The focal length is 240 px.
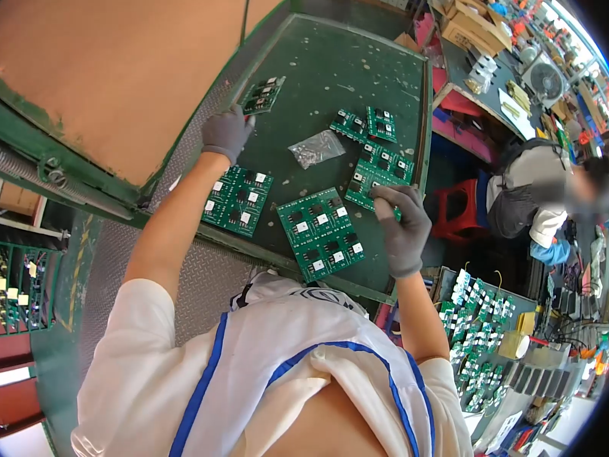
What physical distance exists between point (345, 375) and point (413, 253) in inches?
7.33

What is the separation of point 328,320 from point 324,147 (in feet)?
1.23

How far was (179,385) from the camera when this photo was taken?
0.14m

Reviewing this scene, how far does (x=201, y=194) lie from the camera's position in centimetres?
34.7

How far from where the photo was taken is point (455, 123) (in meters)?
1.21

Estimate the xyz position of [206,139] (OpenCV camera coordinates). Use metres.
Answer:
(-0.172, -0.160, 0.376)

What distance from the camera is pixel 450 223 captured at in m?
1.28

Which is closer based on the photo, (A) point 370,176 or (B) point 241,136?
(B) point 241,136

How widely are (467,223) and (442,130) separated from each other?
1.995 ft

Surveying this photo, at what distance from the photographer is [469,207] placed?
1.11m

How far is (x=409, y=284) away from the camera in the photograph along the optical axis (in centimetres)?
32.1

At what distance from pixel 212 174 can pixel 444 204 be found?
58.45 inches

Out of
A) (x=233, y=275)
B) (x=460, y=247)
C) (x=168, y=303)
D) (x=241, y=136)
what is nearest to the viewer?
(x=168, y=303)

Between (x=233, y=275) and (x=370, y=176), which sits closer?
(x=233, y=275)

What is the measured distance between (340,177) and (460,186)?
45.47 inches

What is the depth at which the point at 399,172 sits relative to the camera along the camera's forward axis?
1.669 ft

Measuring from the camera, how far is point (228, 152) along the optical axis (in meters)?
0.38

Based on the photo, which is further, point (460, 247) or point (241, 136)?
point (460, 247)

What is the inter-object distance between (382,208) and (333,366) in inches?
8.26

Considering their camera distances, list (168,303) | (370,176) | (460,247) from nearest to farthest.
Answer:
1. (168,303)
2. (370,176)
3. (460,247)

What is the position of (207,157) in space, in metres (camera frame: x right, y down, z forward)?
(-0.162, -0.120, 0.362)

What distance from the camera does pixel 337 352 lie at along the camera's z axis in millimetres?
227

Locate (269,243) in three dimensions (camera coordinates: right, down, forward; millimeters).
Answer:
(-74, 31, 496)
